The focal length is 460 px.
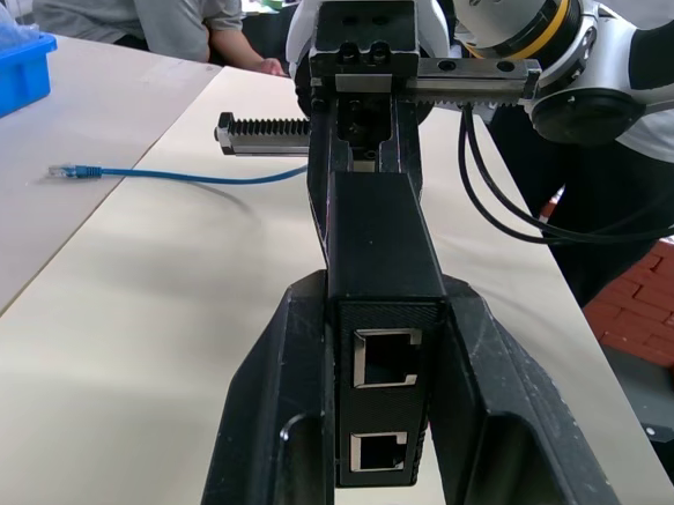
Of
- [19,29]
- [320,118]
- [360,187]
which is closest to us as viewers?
[360,187]

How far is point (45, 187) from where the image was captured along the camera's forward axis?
1.186 feet

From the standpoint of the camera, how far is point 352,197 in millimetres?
92

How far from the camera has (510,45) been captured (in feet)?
0.86

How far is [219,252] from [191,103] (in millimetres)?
288

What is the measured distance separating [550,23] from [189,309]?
0.883 feet

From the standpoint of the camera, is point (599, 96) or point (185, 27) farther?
point (185, 27)

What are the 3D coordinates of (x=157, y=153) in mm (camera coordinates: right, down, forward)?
(-169, -94, 431)

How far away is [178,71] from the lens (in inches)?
24.54

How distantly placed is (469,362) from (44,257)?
1.048 feet

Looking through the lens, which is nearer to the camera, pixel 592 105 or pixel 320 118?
pixel 320 118

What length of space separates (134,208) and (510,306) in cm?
29.9

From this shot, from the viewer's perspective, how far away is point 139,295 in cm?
28.8

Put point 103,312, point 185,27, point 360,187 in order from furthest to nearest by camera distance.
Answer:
point 185,27 > point 103,312 > point 360,187

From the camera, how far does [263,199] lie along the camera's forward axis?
39.7 cm

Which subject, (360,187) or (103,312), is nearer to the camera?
(360,187)

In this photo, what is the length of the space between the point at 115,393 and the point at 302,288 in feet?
0.66

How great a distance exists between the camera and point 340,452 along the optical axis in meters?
0.08

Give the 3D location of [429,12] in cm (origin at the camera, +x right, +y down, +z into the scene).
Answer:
(3.7, -9.7, 18.6)

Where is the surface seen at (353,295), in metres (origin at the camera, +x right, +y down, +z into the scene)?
(0.002, 0.007, 0.070)

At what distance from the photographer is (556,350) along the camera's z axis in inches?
12.36

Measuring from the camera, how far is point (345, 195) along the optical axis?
9.3 centimetres
